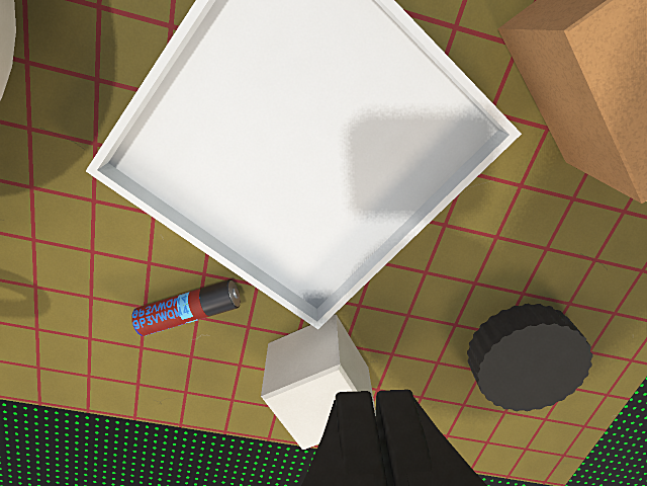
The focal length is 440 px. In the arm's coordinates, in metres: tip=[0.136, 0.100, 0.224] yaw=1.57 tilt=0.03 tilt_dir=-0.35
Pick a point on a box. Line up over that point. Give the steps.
Box: at (588, 83)
Going straight down, the gripper lands at: (337, 185)
Gap right in the image ≈ 0.072 m
Gap up in the image ≈ 0.045 m
Image right, in the arm's axes = (cos(yaw), sin(yaw)) = (cos(1.57), sin(1.57)) = (0.001, 1.000)
Image up, in the arm's axes = (-sin(yaw), cos(yaw)) = (-1.000, 0.001)
Move = gap right * image right + gap up * image up = 0.072 * (0.001, 1.000) + 0.045 * (-1.000, 0.001) = (-0.045, 0.072) m
Goal = tip + move = (0.136, 0.100) + (-0.045, 0.072) = (0.091, 0.172) m
Length of the move = sqrt((-0.045)^2 + 0.072^2) = 0.085 m
Lined up before moving (within 0.02 m)? 0.085 >= 0.02, so no
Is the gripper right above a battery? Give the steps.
Battery: at (186, 308)
Going straight down, the gripper lands at: (337, 185)
Gap right in the image ≈ -0.071 m
Gap up in the image ≈ -0.055 m
Image right, in the arm's axes = (cos(yaw), sin(yaw)) = (cos(1.57), sin(1.57)) = (0.001, 1.000)
Image up, in the arm's axes = (-sin(yaw), cos(yaw)) = (-1.000, 0.001)
Move = gap right * image right + gap up * image up = -0.071 * (0.001, 1.000) + (-0.055) * (-1.000, 0.001) = (0.055, -0.071) m
Goal = tip + move = (0.136, 0.100) + (0.055, -0.071) = (0.191, 0.029) m
Length of the move = sqrt(0.055^2 + (-0.071)^2) = 0.090 m
Lined up (within 0.02 m)? 0.090 >= 0.02, so no
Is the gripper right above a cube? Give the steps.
Cube: at (311, 378)
Going straight down, the gripper lands at: (337, 185)
Gap right in the image ≈ -0.014 m
Gap up in the image ≈ -0.076 m
Image right, in the arm's axes = (cos(yaw), sin(yaw)) = (cos(1.57), sin(1.57)) = (0.001, 1.000)
Image up, in the arm's axes = (-sin(yaw), cos(yaw)) = (-1.000, 0.001)
Move = gap right * image right + gap up * image up = -0.014 * (0.001, 1.000) + (-0.076) * (-1.000, 0.001) = (0.076, -0.014) m
Goal = tip + move = (0.136, 0.100) + (0.076, -0.014) = (0.212, 0.086) m
Length of the move = sqrt(0.076^2 + (-0.014)^2) = 0.077 m
Lined up (within 0.02 m)? 0.077 >= 0.02, so no
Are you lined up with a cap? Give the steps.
Cap: at (529, 357)
Going straight down, the gripper lands at: (337, 185)
Gap right in the image ≈ 0.094 m
Gap up in the image ≈ -0.088 m
Image right, in the arm's axes = (cos(yaw), sin(yaw)) = (cos(1.57), sin(1.57)) = (0.001, 1.000)
Image up, in the arm's axes = (-sin(yaw), cos(yaw)) = (-1.000, 0.001)
Move = gap right * image right + gap up * image up = 0.094 * (0.001, 1.000) + (-0.088) * (-1.000, 0.001) = (0.088, 0.094) m
Goal = tip + move = (0.136, 0.100) + (0.088, 0.094) = (0.224, 0.194) m
Length of the move = sqrt(0.088^2 + 0.094^2) = 0.129 m
Lined up (within 0.02 m)? 0.129 >= 0.02, so no
